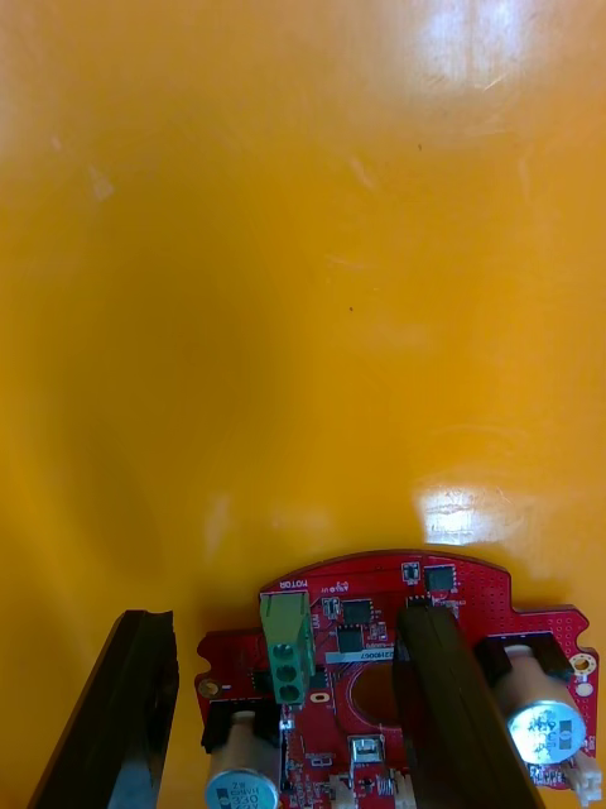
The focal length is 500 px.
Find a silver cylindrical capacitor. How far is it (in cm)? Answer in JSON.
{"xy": [245, 767], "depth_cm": 9.9}
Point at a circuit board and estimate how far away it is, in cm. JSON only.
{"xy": [354, 613], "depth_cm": 10.4}
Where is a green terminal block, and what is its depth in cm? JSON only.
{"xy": [287, 625], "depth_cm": 9.6}
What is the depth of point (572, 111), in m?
0.069
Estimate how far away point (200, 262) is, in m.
0.079
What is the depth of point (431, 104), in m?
0.069
